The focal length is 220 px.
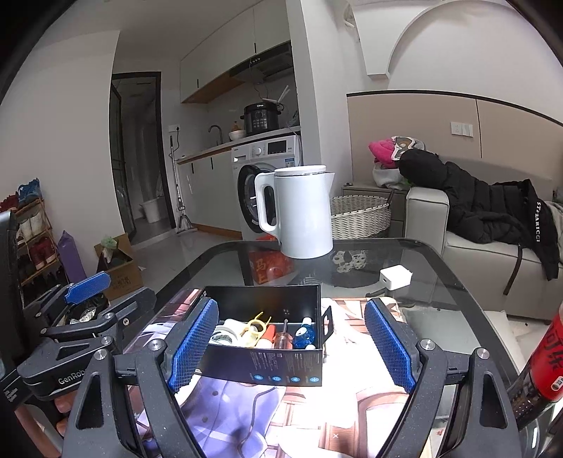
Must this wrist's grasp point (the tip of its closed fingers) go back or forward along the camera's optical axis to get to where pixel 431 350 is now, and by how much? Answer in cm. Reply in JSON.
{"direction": "back", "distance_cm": 6.4}

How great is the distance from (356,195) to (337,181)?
8.22 inches

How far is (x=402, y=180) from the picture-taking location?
43.08 inches

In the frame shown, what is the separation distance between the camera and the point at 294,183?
47.9cm

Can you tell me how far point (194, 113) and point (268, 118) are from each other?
5.059ft

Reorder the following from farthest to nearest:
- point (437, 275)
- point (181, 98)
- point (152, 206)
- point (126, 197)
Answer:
point (152, 206) → point (126, 197) → point (181, 98) → point (437, 275)

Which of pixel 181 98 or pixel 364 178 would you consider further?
pixel 181 98

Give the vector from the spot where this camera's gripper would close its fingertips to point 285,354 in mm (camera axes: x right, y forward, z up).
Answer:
(-7, 66, -73)

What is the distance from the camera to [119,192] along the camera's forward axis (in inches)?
80.38

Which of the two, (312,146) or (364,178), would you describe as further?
(364,178)

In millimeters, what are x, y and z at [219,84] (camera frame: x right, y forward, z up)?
(-777, 1757, 1720)

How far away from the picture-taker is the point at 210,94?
6.599 ft

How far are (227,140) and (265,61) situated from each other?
1.130m

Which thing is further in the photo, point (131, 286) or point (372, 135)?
point (372, 135)

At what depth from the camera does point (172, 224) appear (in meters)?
2.371

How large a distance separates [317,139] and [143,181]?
3.289m

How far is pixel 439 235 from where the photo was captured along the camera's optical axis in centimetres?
72.7

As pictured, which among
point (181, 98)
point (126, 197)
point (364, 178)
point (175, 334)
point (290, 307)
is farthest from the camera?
point (126, 197)

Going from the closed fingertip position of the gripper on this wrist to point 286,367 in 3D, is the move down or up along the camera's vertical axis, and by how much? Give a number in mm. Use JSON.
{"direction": "down", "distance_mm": 95}

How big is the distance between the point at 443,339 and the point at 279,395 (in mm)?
245

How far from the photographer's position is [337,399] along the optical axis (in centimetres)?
19.2

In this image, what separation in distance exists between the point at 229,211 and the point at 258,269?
1.546m

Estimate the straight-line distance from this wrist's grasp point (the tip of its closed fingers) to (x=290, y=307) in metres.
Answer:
0.189

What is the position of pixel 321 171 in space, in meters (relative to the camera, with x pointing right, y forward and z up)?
(0.071, 0.488, 0.172)

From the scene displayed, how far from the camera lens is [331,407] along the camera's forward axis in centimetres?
18.2

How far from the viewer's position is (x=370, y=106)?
1316 millimetres

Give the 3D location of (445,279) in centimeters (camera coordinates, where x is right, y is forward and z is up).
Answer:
(33.4, 37.9, -7.6)
